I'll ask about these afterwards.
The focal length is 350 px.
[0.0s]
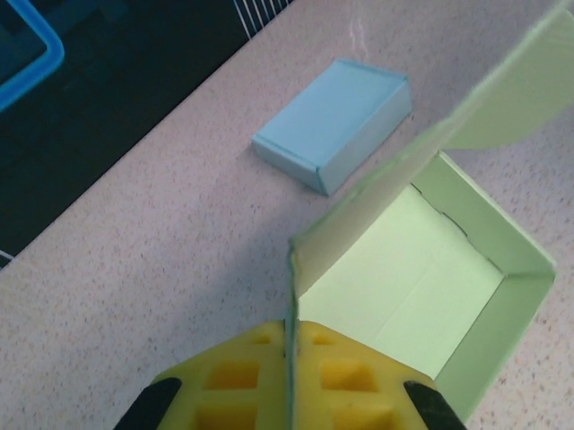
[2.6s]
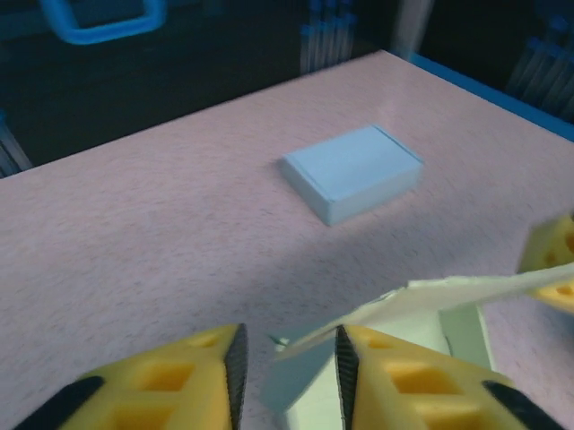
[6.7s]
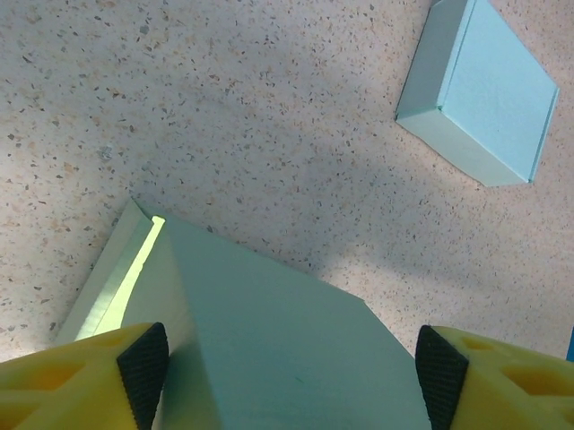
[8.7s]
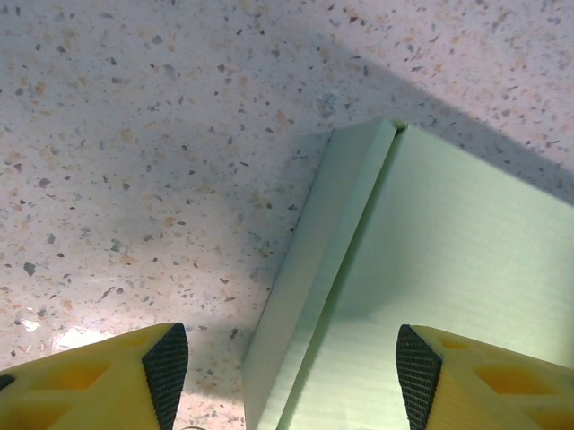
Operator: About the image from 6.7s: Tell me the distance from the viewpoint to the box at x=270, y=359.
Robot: Roughly 119mm
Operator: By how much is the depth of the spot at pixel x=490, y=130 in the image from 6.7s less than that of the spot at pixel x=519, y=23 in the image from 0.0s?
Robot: 145mm
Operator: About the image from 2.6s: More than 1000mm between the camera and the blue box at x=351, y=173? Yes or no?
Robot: No
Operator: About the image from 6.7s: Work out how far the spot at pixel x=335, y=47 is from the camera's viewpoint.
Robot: Roughly 252mm
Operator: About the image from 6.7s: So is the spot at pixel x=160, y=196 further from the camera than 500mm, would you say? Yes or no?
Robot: No
